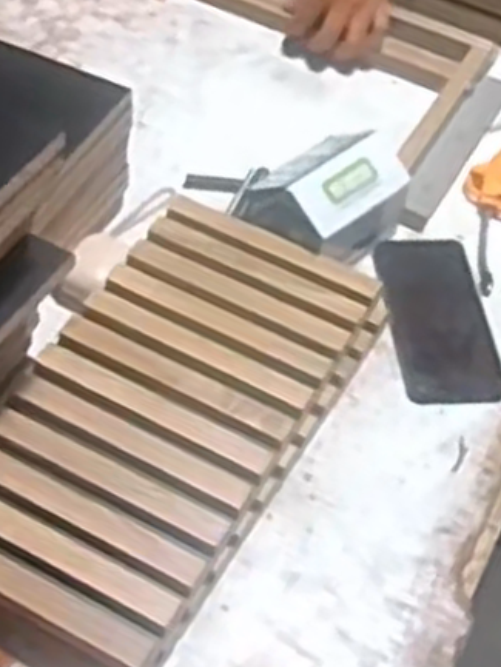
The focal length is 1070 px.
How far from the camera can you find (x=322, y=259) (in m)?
0.848

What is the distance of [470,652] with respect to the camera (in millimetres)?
1519

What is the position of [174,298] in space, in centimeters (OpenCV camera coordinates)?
(-5.8, -2.7, 81.5)

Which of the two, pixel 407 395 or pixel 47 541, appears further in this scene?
pixel 407 395

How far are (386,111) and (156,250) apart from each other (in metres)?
0.333

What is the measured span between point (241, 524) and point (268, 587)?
47 millimetres

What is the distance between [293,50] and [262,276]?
35.0 centimetres

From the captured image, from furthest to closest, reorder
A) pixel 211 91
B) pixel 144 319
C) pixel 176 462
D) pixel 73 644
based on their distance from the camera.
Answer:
pixel 211 91 > pixel 144 319 > pixel 176 462 > pixel 73 644

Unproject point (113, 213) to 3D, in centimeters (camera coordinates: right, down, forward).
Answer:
(-11.6, -10.1, 89.7)

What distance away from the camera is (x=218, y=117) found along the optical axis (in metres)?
1.011

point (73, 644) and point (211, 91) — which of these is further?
point (211, 91)

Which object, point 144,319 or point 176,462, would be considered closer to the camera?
point 176,462

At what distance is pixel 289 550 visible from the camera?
0.721 m

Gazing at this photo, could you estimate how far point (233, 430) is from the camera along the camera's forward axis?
2.413ft

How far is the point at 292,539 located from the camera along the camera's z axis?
2.384ft

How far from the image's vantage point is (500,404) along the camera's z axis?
32.17 inches

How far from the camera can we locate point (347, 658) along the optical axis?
67.2 cm

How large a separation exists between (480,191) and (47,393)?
43.5 centimetres

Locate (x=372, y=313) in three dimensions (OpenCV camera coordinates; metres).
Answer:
(0.094, -0.015, 0.834)

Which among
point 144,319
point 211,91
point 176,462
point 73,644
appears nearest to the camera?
point 73,644

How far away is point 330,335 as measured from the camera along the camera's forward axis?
801 millimetres

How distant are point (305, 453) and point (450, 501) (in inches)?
4.22

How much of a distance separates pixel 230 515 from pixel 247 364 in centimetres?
13.0
